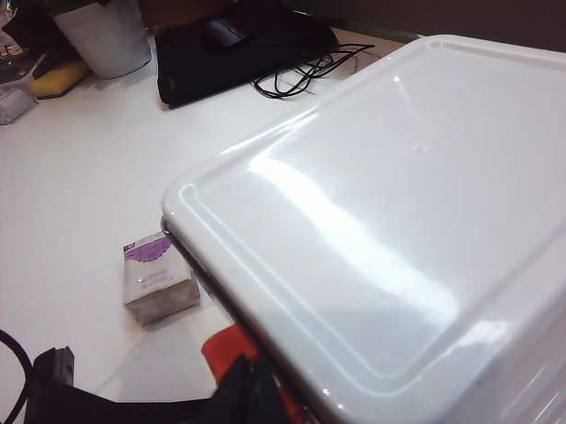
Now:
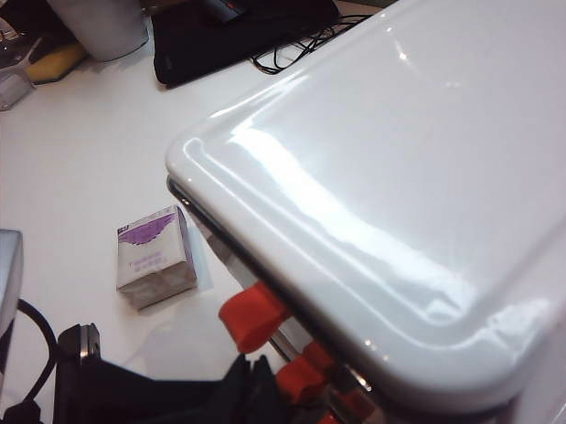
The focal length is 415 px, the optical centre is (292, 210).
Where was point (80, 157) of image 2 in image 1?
[84, 173]
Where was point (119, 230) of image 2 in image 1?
[125, 248]
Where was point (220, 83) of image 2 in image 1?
[222, 105]
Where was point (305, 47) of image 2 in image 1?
[305, 73]
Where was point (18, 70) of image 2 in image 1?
[22, 85]
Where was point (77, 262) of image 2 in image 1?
[81, 277]
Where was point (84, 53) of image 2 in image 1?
[87, 70]
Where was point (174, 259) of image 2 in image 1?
[179, 278]
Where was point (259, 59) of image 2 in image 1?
[260, 83]
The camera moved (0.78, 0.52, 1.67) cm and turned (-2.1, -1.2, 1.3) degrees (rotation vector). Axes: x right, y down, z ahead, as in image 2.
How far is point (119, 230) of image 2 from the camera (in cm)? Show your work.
In image 1: (125, 248)
Lens distortion: small
Corrected for the turn = (125, 248) rotated by (2.1, 1.2, -1.3) degrees = (136, 236)
Disparity in x = 136 − 119 = 17 px
Pixels from centre = 136 − 292 = -156 px
Depth = (focal length × move right − pixels from centre × move ahead) / disparity = (415 × 0.78 − (-156) × 1.67) / 17 = (323.7 − (-260.52)) / 17 = 584.22 / 17 = 34.4 cm
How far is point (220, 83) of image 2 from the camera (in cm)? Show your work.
In image 1: (222, 105)
Lens distortion: small
Corrected for the turn = (222, 105) rotated by (2.1, 1.2, -1.3) degrees = (228, 91)
Disparity in x = 228 − 220 = 8 px, too small to triangulate
Depth by eye ≈ 57.5 cm
